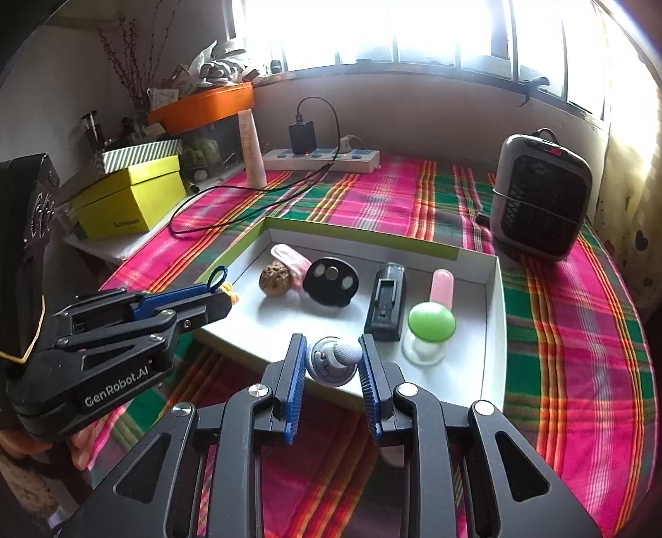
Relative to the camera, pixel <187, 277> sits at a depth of 0.267 meters.
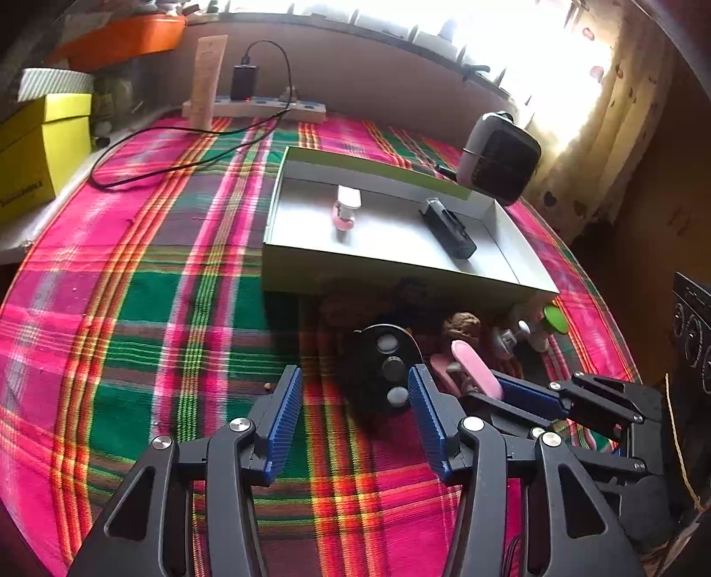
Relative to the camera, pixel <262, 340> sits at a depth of 0.138 meters.
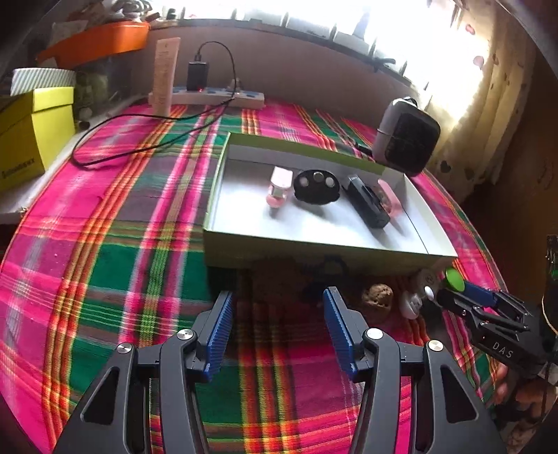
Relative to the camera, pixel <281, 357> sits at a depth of 0.115 meters.
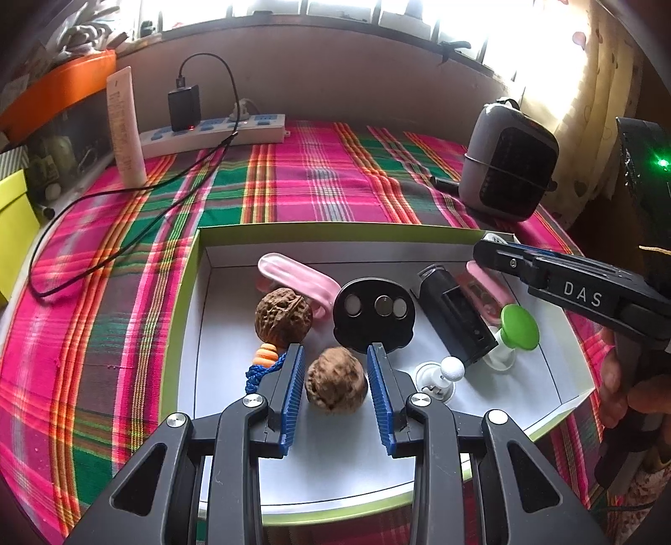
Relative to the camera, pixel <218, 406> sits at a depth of 0.108 meters.
